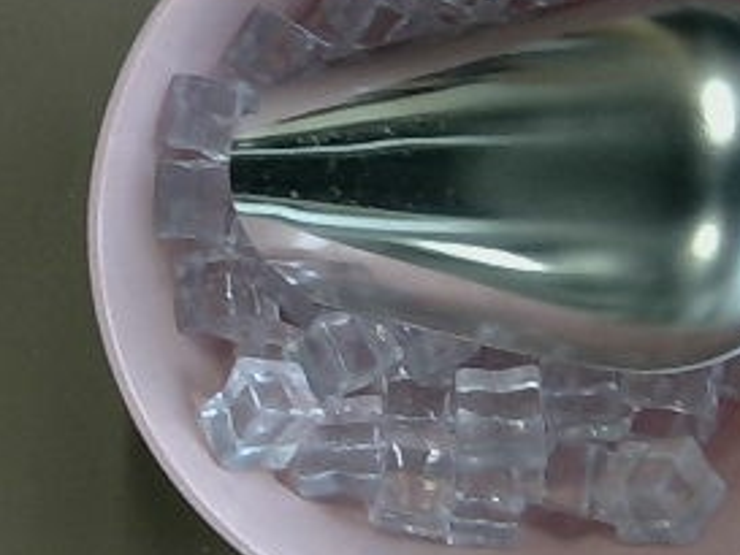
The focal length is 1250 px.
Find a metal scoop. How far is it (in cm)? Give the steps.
Pixel: (616, 182)
Edges: (711, 1), (711, 358)
Apparent size = 358 - 1 = 357 px
True size: about 8.4 cm
Distance from the camera = focal length * true size / apparent size = 1250 * 8.4 / 357 = 29.4 cm
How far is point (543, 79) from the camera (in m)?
0.29
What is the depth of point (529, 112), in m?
0.29
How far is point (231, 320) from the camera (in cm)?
33.5
